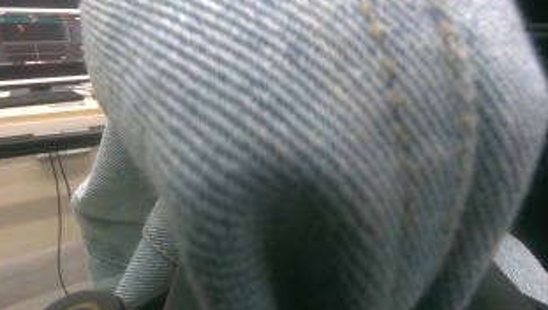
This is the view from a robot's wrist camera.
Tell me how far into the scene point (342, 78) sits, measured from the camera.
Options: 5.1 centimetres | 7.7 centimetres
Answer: 5.1 centimetres
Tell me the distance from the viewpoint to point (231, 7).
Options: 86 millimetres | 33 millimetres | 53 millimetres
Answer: 53 millimetres
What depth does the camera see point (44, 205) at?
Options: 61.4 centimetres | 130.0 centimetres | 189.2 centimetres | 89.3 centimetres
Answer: 130.0 centimetres
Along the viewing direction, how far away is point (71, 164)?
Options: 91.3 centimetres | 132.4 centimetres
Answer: 132.4 centimetres
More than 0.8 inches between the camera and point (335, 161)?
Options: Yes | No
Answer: Yes
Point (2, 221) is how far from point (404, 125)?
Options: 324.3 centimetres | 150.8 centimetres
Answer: 150.8 centimetres
